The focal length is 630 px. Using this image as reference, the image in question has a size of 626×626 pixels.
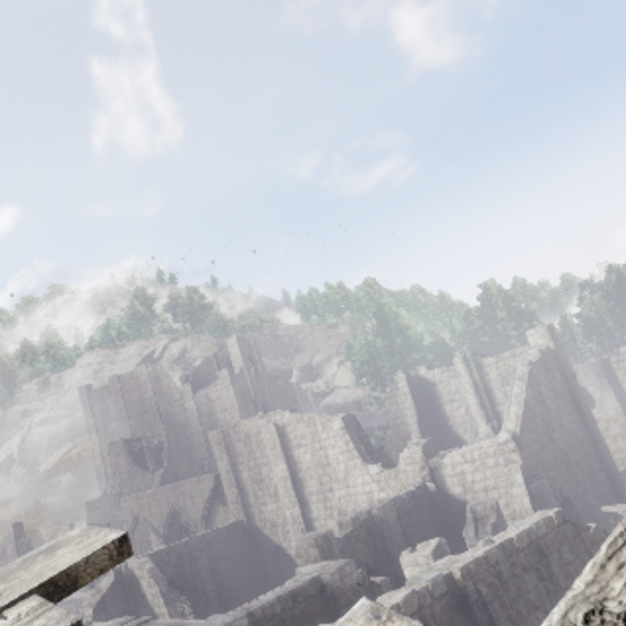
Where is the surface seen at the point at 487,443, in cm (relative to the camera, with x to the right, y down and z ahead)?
(796, 632, 3316)

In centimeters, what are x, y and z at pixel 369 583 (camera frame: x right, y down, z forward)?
(149, 848, 2109)

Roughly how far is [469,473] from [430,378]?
1199 centimetres

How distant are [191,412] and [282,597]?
5345 centimetres

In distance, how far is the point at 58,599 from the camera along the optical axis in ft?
11.5

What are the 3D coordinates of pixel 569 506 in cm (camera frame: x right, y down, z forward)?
(1206, 949, 3472)

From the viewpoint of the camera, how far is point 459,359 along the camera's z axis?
142 feet

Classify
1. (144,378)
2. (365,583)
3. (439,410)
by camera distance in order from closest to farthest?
1. (365,583)
2. (439,410)
3. (144,378)

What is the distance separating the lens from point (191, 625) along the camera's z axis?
1717 centimetres

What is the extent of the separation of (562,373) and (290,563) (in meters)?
20.1

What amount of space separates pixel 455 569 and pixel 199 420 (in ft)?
181

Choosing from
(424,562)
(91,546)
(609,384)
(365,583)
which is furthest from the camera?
(609,384)

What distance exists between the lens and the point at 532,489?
104ft

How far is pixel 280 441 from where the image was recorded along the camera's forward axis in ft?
134

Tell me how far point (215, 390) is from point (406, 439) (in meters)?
28.7

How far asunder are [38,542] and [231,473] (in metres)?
43.5

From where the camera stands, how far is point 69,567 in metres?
3.58

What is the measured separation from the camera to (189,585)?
125 ft

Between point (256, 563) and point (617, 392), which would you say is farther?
point (617, 392)

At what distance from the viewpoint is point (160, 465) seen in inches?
2619

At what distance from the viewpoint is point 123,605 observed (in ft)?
113

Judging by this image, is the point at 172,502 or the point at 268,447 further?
the point at 172,502

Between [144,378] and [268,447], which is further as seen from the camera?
[144,378]
